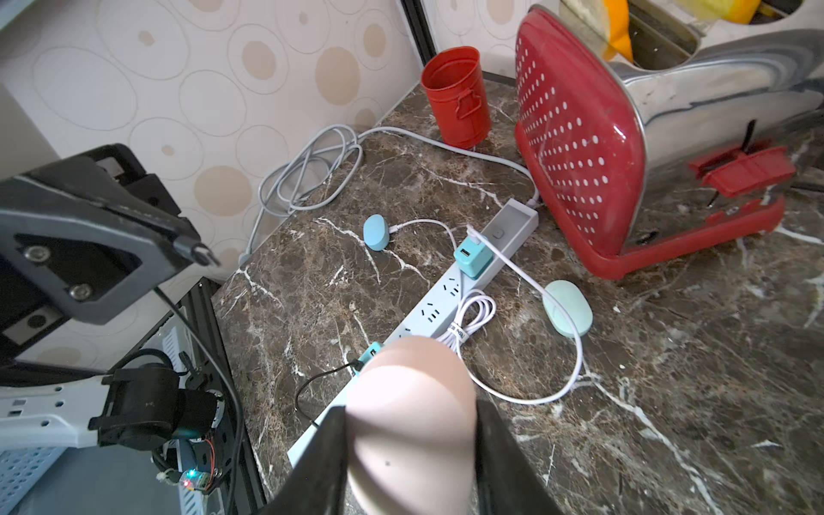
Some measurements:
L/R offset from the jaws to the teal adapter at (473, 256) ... Right: 7 cm
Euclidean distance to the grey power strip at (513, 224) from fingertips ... 33 cm
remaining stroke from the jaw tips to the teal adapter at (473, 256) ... 23 cm
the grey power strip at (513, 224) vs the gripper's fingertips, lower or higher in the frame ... Higher
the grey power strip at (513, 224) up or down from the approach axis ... Down
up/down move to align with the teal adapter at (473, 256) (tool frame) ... Down: 6 cm
